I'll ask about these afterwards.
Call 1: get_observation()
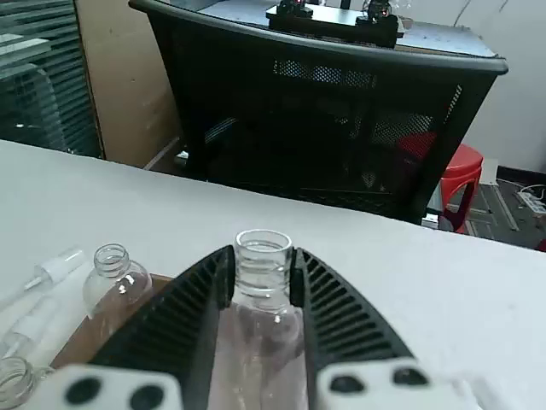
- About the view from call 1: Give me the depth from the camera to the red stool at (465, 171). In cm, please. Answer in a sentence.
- It's about 122.6 cm away.
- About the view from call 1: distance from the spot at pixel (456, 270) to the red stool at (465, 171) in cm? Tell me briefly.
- About 92.9 cm, straight-line.
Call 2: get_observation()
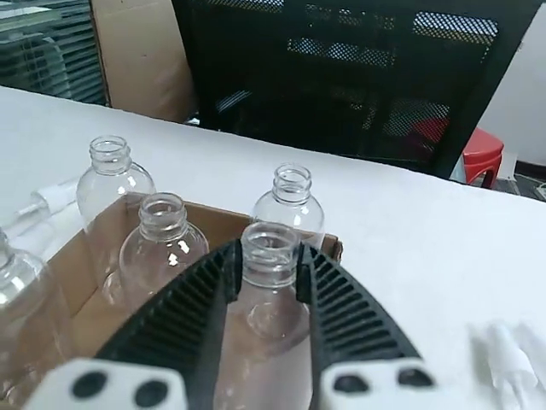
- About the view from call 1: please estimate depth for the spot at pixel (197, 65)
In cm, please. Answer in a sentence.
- The spot at pixel (197, 65) sits about 55.4 cm away.
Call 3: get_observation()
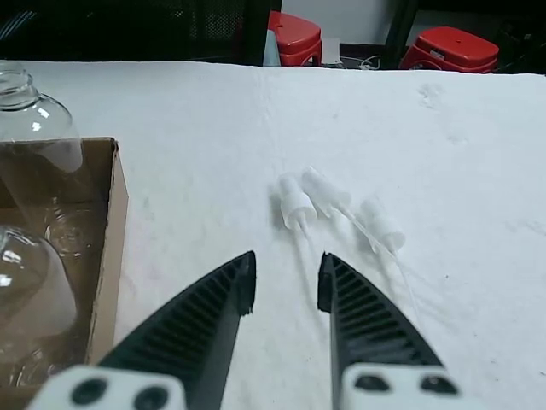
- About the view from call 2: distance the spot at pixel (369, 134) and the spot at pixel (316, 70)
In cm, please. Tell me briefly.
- Best guess: 12.6 cm.
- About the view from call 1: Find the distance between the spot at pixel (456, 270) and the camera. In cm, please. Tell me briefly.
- Close to 41.3 cm.
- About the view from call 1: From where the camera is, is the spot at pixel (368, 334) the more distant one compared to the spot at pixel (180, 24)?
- no
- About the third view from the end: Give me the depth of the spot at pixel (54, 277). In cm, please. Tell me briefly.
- About 39.1 cm from the camera.
